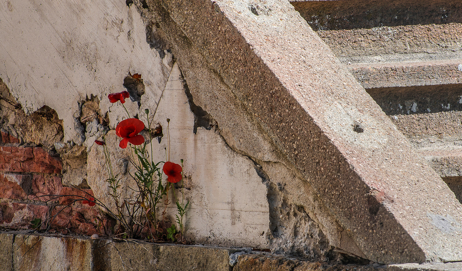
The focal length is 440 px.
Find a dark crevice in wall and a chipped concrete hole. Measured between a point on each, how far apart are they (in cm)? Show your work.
Dark crevice in wall: at (199, 114), depth: about 103.1 cm
Chipped concrete hole: at (157, 39), depth: about 104.8 cm
Gap across the image: about 20.6 cm
Depth gap = 104.8 - 103.1 = 1.7 cm
Total distance = sqrt(gap across the image^2 + depth gap^2) = sqrt(20.6^2 + 1.7^2) = 20.7 cm
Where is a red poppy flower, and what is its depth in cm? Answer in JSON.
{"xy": [130, 132], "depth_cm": 102.6}
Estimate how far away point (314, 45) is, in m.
0.96
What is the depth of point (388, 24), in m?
1.13
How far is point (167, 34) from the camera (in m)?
1.04
